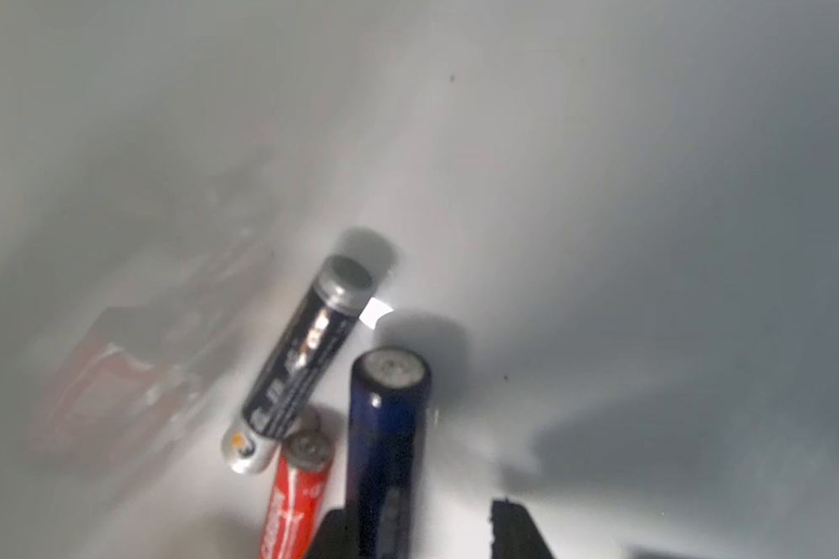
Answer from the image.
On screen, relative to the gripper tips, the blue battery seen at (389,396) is higher.
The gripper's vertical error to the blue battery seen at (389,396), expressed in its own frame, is 2 cm up.
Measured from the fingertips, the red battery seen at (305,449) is 2 cm away.
